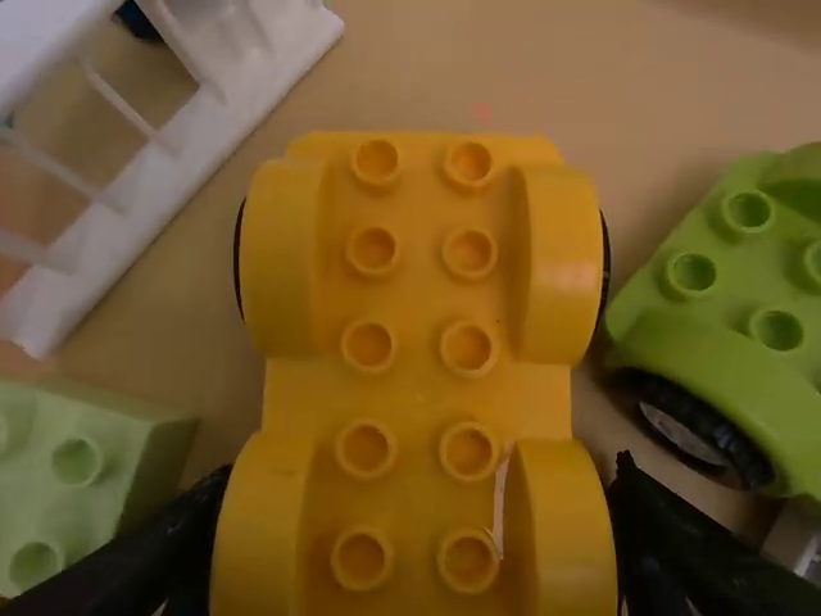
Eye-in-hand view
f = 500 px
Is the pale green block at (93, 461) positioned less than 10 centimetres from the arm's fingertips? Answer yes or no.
yes

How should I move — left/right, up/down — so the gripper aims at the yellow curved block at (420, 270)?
left: 0.1 centimetres; up: 4.4 centimetres

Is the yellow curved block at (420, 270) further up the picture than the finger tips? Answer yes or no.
yes

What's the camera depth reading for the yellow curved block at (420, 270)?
roughly 7.9 centimetres

